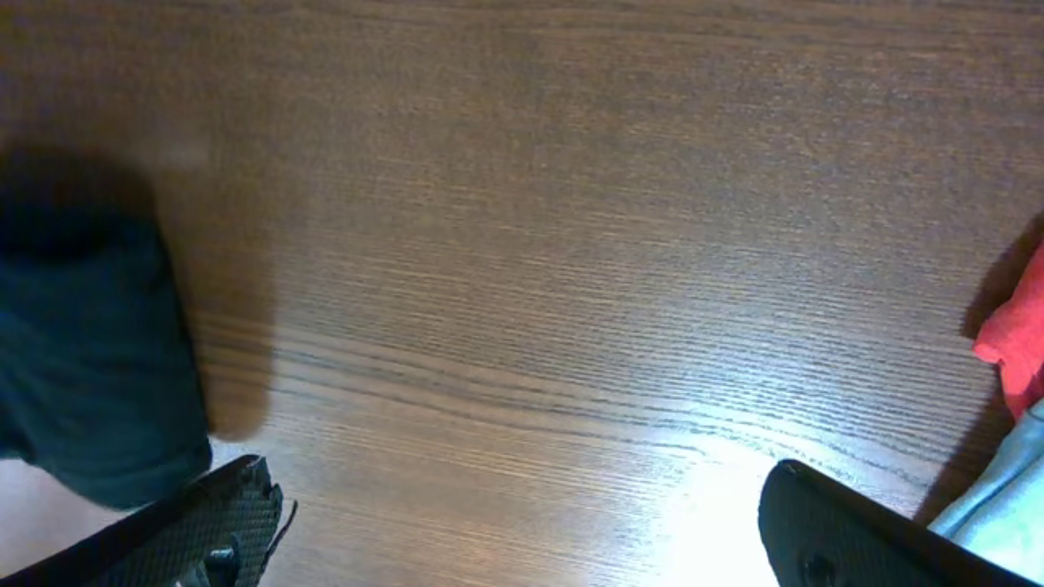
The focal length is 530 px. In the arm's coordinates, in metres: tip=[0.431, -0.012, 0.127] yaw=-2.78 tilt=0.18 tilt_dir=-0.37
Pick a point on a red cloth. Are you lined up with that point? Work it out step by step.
Red cloth: at (1017, 341)
Going straight down, the gripper lands at: (562, 279)
Error right in the picture: about 0.168 m
Error up in the picture: about -0.012 m
Picture right, in the arm's axes = (cos(yaw), sin(yaw)) = (cos(-2.78), sin(-2.78)) = (-0.935, -0.354)
Picture up, in the arm's axes = (-sin(yaw), cos(yaw)) = (0.354, -0.935)
Move = error right * picture right + error up * picture up = 0.168 * (-0.935, -0.354) + (-0.012) * (0.354, -0.935) = (-0.161, -0.048) m
Goal = tip + move = (0.431, -0.012) + (-0.161, -0.048) = (0.270, -0.060) m
Length of the move = sqrt((-0.161)^2 + (-0.048)^2) = 0.168 m
Lined up (within 0.02 m)? 0.168 >= 0.02, so no
